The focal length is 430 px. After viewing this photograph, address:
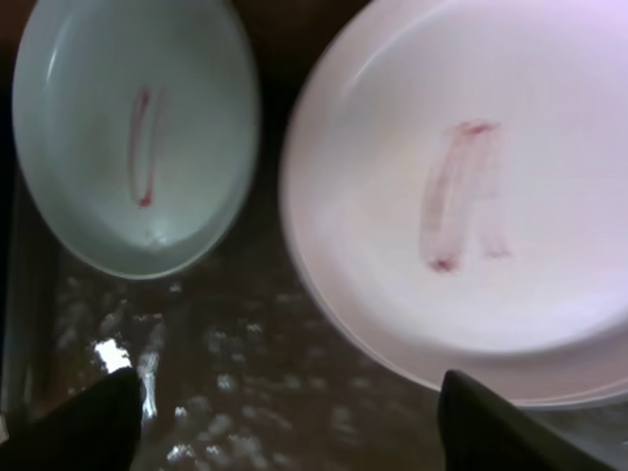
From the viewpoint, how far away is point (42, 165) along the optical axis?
0.281m

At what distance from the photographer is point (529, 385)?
190 mm

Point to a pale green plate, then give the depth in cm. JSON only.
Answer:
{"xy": [135, 131], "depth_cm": 26.1}

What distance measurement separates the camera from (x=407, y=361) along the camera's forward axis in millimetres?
210

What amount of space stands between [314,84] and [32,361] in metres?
0.301

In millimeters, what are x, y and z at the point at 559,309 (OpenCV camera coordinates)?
(106, 32, 190)

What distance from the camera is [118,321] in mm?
284

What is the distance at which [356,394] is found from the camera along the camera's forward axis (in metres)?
0.229

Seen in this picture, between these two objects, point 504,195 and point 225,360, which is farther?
point 225,360

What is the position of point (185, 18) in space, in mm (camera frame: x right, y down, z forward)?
(-73, -122, 234)

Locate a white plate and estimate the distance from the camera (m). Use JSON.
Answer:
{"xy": [501, 196], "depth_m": 0.194}

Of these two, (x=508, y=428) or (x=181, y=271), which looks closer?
(x=508, y=428)

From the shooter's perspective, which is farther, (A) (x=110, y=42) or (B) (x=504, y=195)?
(A) (x=110, y=42)

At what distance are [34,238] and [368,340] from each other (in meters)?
0.264

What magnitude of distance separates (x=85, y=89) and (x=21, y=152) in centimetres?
6.3

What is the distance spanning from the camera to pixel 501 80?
18.6 cm

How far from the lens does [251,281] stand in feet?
0.815

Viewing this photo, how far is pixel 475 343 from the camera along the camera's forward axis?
205mm

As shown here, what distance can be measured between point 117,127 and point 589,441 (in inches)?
12.01
